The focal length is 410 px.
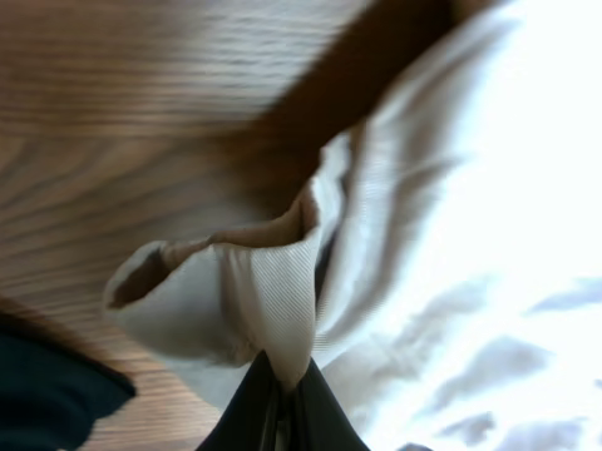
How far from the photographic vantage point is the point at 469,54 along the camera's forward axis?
18.6cm

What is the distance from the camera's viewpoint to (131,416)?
24.1 cm

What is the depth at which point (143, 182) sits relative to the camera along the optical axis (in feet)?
0.626

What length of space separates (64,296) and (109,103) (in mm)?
101

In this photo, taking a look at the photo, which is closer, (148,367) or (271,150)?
(271,150)

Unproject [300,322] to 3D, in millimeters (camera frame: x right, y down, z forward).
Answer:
(0, 23, 97)

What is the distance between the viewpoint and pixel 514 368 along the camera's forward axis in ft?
0.961

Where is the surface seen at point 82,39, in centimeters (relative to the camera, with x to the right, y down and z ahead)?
(-9.0, -7.6, 16.3)

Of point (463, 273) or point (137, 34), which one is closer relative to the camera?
point (137, 34)

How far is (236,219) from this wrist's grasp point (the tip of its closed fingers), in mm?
125

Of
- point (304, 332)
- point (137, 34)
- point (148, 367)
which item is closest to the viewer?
point (304, 332)

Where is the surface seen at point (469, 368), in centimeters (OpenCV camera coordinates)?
(11.6, 9.9, 28.3)

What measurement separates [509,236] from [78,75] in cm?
24.1

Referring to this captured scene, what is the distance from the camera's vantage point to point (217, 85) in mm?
183

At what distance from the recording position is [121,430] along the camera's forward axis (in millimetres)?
244

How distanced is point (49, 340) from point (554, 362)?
0.335 m

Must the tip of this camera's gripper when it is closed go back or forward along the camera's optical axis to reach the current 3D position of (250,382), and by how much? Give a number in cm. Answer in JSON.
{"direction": "back", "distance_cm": 2.0}

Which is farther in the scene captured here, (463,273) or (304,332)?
(463,273)

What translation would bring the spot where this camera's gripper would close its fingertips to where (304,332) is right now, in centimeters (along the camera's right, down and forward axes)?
(0.5, -0.9, 0.1)

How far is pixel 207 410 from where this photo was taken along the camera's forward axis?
9.98 inches

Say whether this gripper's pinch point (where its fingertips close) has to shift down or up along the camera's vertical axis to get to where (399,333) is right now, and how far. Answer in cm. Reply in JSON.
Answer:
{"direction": "down", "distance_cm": 3.4}

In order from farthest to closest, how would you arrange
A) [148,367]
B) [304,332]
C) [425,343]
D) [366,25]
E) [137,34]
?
[425,343]
[148,367]
[366,25]
[137,34]
[304,332]

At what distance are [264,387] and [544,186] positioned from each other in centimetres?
22.6

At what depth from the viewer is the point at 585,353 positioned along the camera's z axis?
0.309 metres

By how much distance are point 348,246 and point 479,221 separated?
0.262 ft

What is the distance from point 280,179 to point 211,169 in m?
0.035

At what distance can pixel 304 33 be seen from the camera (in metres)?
0.183
